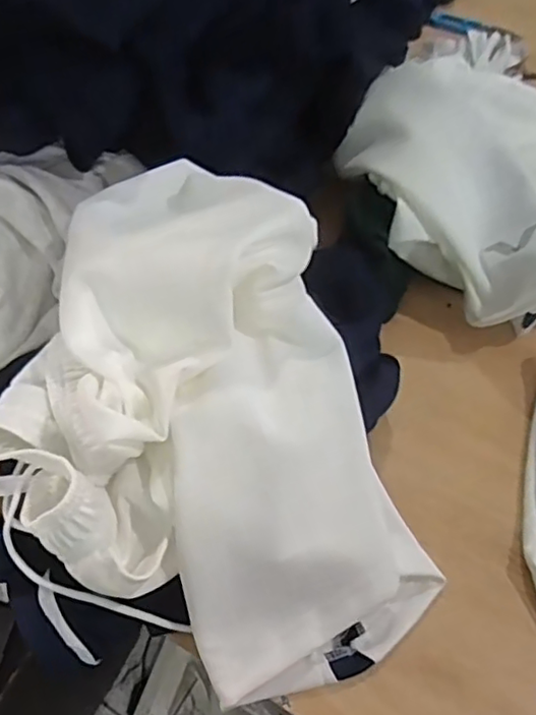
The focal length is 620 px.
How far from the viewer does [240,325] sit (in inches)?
18.73

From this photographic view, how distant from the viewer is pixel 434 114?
0.59 meters

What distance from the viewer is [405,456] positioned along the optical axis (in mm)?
532

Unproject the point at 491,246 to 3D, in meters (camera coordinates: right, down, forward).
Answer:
(0.191, -0.092, 0.580)

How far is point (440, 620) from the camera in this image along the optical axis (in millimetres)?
443

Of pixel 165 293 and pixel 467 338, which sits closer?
pixel 165 293

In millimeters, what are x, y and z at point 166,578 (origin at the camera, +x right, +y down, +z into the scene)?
(-70, 152, 411)

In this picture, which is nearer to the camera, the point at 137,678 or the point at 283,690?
the point at 283,690

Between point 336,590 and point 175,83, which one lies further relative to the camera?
point 175,83

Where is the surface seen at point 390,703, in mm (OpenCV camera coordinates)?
(84, 235, 408)

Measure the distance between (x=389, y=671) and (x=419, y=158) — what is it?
417mm

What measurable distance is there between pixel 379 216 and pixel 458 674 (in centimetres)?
37.4

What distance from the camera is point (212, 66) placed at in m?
0.57

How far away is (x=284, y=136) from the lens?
61.5 centimetres

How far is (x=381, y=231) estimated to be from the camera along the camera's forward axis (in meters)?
0.57

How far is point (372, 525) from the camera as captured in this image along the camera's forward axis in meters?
0.43

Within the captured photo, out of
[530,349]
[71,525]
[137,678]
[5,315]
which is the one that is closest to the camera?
[71,525]

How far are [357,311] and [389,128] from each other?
0.657ft

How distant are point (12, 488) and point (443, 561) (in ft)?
1.09

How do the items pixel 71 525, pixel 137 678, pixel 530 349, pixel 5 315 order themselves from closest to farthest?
pixel 71 525, pixel 5 315, pixel 530 349, pixel 137 678

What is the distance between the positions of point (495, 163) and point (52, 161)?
403 millimetres

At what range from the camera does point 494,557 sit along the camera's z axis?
0.48m

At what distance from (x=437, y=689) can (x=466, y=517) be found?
0.14 m
